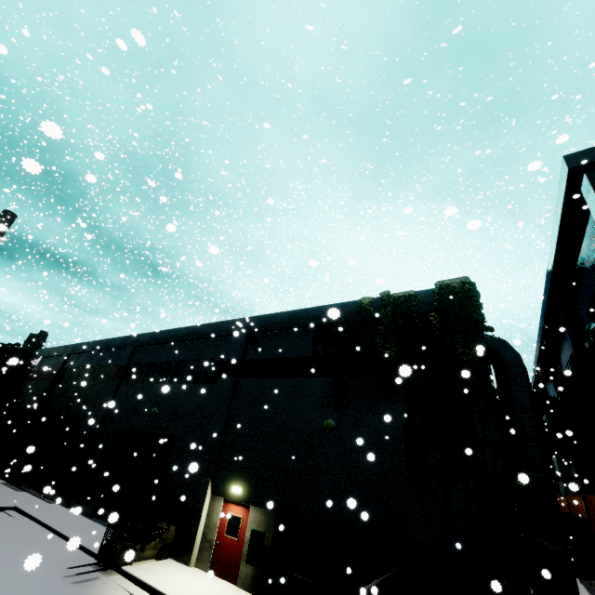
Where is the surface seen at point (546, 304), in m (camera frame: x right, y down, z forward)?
(15.75, 0.44, 18.84)

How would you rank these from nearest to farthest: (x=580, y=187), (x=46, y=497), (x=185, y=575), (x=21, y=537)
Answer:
(x=185, y=575), (x=580, y=187), (x=21, y=537), (x=46, y=497)

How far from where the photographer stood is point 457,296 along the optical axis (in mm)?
11062

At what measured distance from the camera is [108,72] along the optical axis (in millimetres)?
6066

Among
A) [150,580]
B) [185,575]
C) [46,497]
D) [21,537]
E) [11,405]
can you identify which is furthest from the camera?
[11,405]

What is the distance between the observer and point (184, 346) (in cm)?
1908

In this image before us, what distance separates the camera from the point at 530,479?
28.8 ft

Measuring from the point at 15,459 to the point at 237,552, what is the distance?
22778 mm

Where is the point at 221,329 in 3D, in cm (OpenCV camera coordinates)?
(-448, 190, 1759)

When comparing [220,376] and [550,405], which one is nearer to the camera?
[220,376]

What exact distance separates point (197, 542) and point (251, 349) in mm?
8263

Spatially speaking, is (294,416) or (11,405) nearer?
(294,416)

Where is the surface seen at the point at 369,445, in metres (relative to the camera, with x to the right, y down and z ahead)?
(2.55, 5.25, 10.52)

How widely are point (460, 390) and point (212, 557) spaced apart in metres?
11.3

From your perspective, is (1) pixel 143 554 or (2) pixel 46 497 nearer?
(1) pixel 143 554

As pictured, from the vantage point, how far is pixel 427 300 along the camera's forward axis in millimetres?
11758

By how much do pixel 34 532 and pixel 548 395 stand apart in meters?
41.4

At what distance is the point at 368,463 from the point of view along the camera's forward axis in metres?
10.3

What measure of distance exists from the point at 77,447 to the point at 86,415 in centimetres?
215

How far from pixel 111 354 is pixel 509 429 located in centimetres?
2583

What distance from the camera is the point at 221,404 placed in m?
14.8

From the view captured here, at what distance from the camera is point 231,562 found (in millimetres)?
11133

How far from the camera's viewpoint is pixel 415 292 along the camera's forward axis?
479 inches
